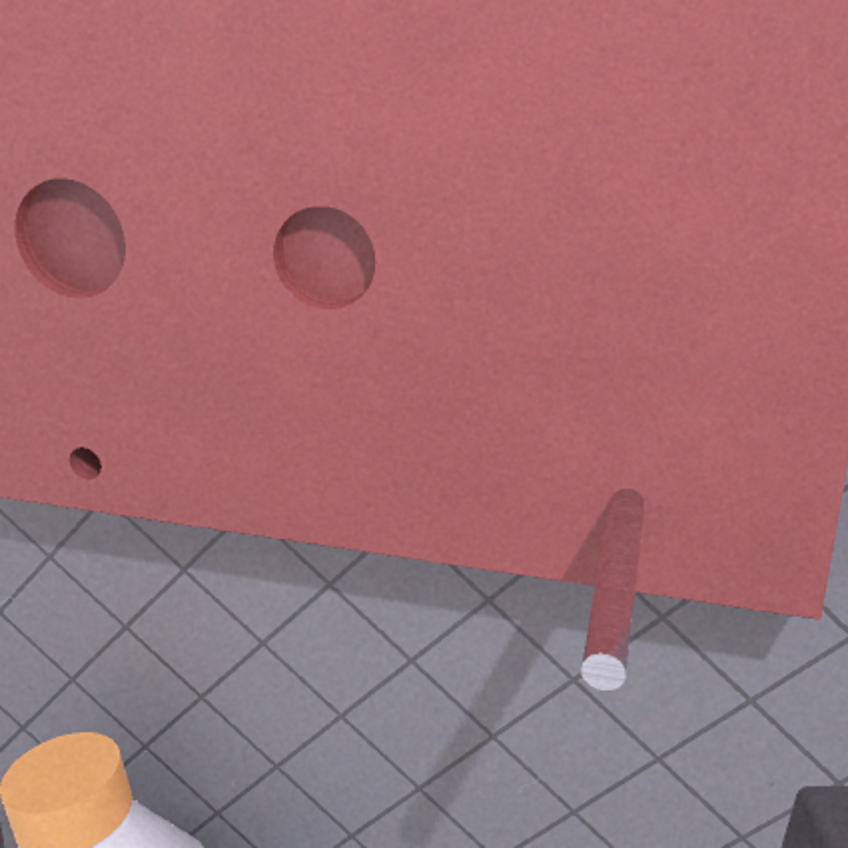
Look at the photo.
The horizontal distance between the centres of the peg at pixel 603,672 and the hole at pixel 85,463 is 120 mm.
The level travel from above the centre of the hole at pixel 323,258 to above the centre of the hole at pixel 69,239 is 56 mm.
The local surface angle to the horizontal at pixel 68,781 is 90 degrees.
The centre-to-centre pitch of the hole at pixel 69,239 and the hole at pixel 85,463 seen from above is 53 mm.
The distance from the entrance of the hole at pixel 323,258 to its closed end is 6 mm.
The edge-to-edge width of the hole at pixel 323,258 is 21 mm.
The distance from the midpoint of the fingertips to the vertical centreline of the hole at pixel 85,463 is 101 mm.
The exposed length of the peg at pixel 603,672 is 56 mm.
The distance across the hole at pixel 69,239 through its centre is 26 mm.
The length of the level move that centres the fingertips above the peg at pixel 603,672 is 22 mm.
